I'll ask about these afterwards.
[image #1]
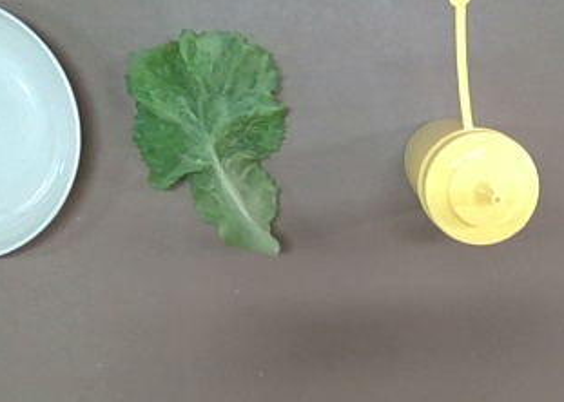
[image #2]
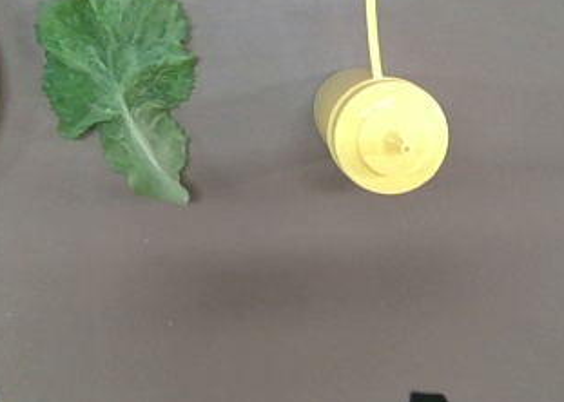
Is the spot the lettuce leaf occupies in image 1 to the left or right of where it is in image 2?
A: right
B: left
A
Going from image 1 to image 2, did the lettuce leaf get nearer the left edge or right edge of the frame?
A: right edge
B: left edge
B
